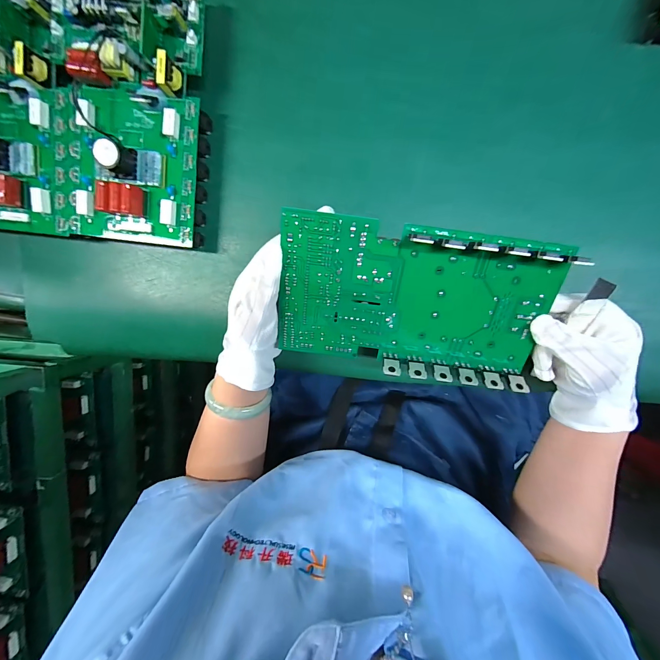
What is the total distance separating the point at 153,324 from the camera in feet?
1.202

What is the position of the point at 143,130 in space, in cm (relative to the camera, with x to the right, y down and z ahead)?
(-17.6, -19.0, 30.4)

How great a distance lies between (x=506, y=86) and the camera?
293 millimetres

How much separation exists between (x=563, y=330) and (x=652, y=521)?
1524 mm

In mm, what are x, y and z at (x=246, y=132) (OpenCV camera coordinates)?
(-84, -203, 322)

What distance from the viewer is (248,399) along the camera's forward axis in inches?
12.94

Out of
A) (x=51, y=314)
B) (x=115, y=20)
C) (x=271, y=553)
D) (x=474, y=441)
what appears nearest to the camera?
(x=271, y=553)

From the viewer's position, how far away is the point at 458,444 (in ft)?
1.457

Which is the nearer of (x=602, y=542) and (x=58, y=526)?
(x=602, y=542)

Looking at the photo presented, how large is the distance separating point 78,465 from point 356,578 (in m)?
0.480

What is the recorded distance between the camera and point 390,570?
237 millimetres

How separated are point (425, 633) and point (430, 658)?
0.012m

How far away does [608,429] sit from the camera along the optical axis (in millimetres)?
269

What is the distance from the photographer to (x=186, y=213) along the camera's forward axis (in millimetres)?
310

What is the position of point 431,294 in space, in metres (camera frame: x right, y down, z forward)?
(0.088, -0.030, 0.258)

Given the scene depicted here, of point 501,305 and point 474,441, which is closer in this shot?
point 501,305

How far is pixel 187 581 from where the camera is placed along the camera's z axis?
0.673 ft

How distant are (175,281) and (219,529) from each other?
0.820 feet

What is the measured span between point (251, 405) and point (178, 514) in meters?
0.115

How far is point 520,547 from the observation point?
272mm

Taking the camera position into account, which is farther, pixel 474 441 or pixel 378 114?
pixel 474 441

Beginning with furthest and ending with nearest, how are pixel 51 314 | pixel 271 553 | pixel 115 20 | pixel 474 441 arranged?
1. pixel 474 441
2. pixel 51 314
3. pixel 115 20
4. pixel 271 553

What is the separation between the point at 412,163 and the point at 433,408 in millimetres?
336
